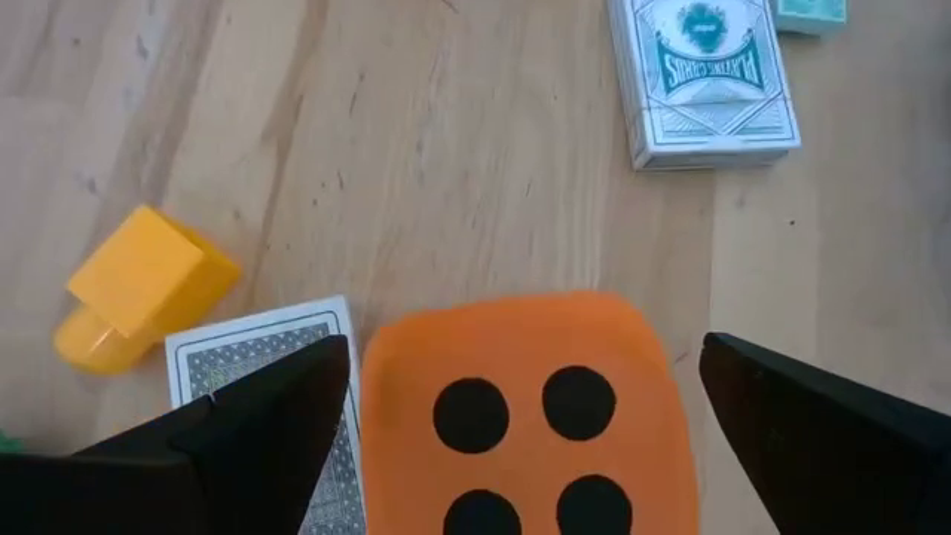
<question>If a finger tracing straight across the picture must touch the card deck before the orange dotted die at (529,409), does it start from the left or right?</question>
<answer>left</answer>
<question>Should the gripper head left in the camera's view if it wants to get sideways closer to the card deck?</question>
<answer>yes</answer>
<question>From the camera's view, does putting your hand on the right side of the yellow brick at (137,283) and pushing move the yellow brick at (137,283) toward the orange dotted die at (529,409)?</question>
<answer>no</answer>
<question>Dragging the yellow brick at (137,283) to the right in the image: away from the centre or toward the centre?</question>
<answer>toward the centre</answer>
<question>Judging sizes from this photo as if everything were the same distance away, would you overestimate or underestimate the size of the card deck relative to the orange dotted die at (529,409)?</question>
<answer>underestimate</answer>
